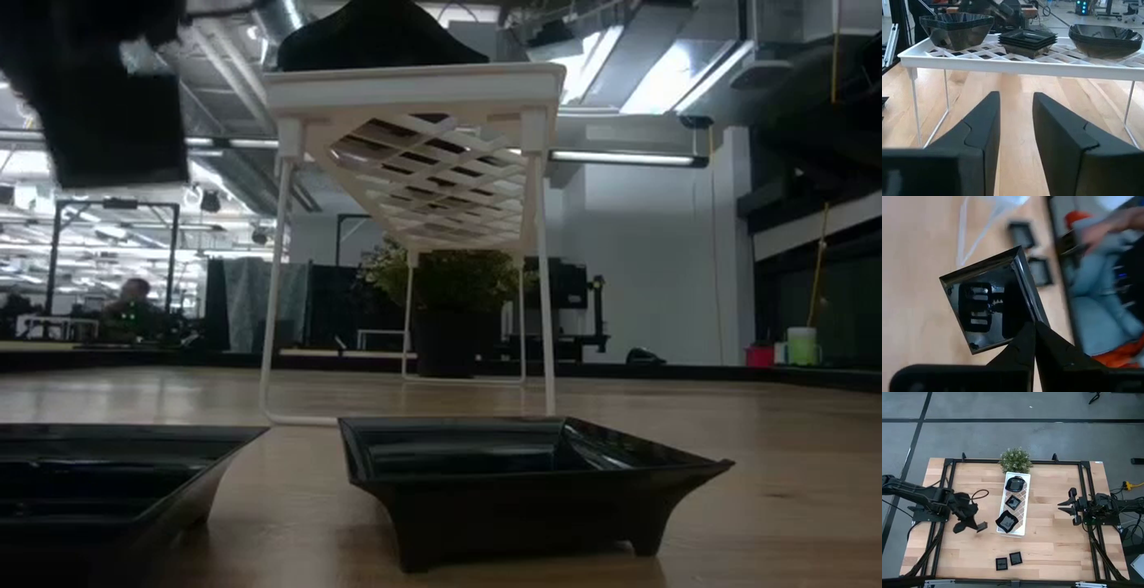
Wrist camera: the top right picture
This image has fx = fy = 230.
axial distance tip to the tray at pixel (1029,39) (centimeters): 23.5
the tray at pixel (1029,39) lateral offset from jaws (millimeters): 36 right
